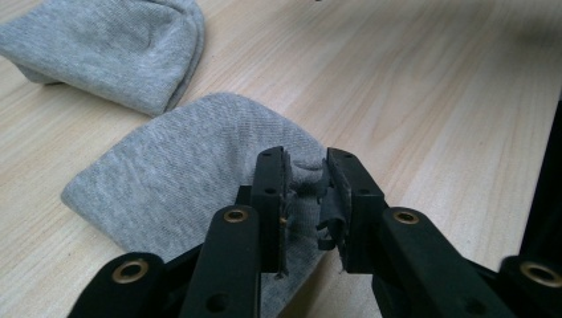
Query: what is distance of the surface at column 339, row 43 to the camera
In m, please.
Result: 0.167 m.
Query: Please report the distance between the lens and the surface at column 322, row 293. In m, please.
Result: Maybe 0.098 m.
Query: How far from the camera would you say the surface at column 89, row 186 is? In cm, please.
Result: Its depth is about 9.9 cm.
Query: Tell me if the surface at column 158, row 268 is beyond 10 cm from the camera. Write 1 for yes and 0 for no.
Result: 0
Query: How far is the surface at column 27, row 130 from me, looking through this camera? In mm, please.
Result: About 134 mm from the camera.
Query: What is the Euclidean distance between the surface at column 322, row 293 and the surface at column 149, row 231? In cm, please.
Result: 6.2 cm
